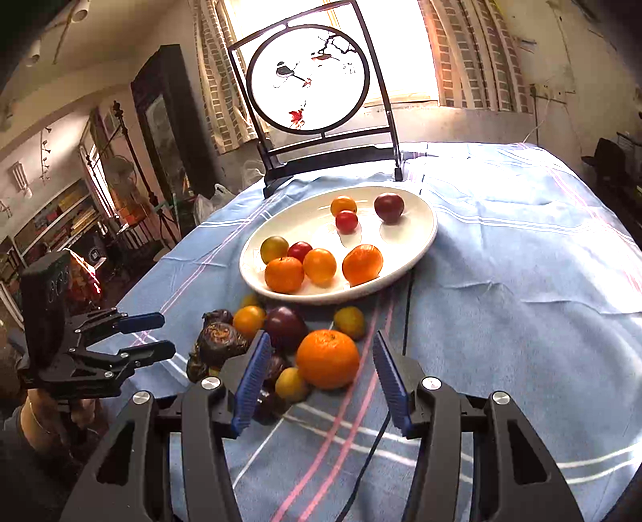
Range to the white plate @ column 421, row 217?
That's 29.3cm.
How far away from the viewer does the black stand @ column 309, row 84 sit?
The camera is 46.0cm from the black stand @ column 309, row 84.
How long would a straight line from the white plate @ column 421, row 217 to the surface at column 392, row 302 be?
About 13.3cm.
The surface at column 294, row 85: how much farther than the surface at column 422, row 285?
I'd say 23.8cm.
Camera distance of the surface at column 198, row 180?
The camera is 147.3cm from the surface at column 198, row 180.
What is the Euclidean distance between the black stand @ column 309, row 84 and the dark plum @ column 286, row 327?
Best guess: 55.7cm.
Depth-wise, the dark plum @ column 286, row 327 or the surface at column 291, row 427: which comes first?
The surface at column 291, row 427, it seems.
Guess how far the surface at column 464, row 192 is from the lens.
It's roughly 36.5cm from the lens.
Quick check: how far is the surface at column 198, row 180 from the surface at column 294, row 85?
Roughly 130.1cm.
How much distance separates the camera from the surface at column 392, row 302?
Somewhere near 22.8cm.
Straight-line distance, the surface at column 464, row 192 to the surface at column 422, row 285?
It's about 25.3cm.
